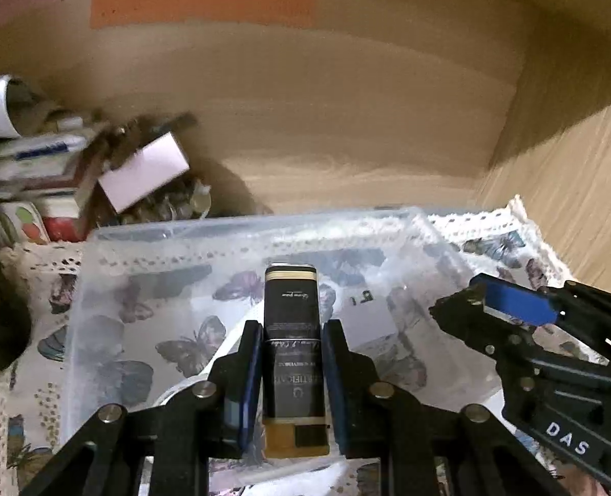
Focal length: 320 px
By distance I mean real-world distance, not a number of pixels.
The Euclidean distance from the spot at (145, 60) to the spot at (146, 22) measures 3.7 cm.
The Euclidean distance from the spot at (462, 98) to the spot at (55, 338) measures 49.5 cm.
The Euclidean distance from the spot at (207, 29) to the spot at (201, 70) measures 4.0 cm.
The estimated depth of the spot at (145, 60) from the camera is 21.6 cm.
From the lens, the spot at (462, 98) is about 33.6 cm away.
